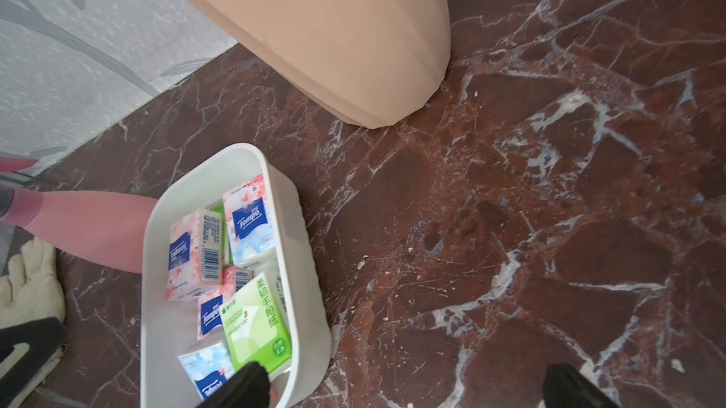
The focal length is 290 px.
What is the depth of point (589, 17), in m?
0.278
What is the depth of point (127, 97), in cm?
54.2
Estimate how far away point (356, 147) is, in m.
0.330
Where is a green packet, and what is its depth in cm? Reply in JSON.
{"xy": [257, 332], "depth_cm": 23.3}
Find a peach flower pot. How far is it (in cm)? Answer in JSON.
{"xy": [338, 13], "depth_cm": 18.1}
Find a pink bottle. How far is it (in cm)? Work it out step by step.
Location: (92, 224)
Edges: (66, 251), (78, 190)
Span in pixels = √((78 - 66)² + (251 - 190)²) = 62 px
Real span ≈ 5.8 cm
Depth = focal length × real span / span in pixels = 290 × 5.8 / 62 = 27.1 cm
